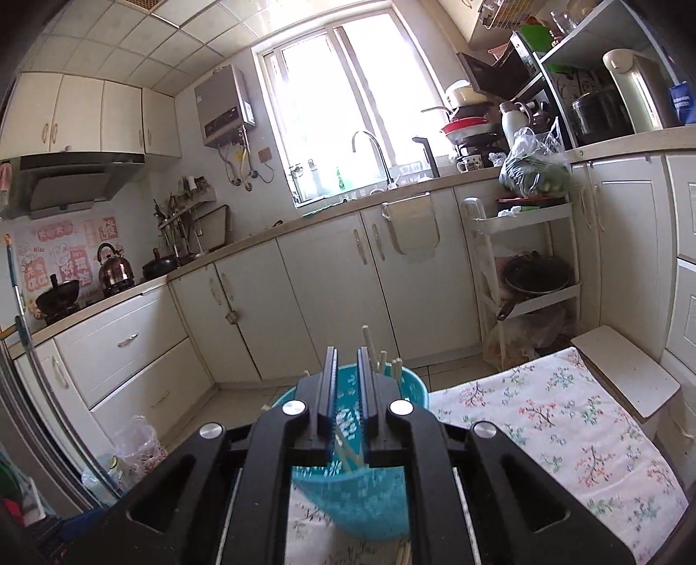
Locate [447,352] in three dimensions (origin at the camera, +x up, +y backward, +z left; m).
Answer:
(-0.266, -1.088, -0.435)

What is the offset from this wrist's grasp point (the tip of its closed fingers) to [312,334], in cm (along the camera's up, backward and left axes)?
(-15.5, -105.0, 16.0)

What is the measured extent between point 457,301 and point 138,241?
210.4 cm

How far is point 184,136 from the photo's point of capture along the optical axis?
4.978 feet

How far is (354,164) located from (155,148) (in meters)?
1.41

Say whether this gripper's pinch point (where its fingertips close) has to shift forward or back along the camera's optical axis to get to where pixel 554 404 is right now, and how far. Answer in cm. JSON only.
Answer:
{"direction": "forward", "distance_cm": 12.3}

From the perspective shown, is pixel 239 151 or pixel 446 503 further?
pixel 239 151

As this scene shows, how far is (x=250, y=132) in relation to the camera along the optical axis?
144.8 centimetres

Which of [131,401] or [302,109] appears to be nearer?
[131,401]

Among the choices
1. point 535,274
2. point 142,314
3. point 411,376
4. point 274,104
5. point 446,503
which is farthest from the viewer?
point 274,104

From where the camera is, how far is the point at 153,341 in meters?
1.08

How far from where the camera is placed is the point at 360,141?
1.43 meters

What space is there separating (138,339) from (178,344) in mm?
269

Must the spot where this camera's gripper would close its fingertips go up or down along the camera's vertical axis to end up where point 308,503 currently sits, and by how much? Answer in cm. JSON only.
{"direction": "down", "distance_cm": 21.7}

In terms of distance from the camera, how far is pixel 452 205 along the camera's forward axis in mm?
904

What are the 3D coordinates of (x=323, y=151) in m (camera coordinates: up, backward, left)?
(0.861, -1.490, 0.147)

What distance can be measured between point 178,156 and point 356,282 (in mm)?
1704

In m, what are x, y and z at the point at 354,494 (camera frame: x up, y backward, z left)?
(-0.128, -0.133, -0.004)

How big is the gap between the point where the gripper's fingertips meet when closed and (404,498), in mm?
129

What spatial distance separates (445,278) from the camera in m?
0.99

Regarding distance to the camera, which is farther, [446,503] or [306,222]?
[306,222]

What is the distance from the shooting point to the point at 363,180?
58.54 inches

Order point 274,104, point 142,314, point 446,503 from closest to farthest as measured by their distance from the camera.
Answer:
point 446,503 < point 142,314 < point 274,104

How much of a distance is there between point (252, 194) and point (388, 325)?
120.0 centimetres

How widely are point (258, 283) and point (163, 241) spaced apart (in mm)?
1125

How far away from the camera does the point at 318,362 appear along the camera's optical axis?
122.3 centimetres

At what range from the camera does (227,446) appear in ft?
0.21
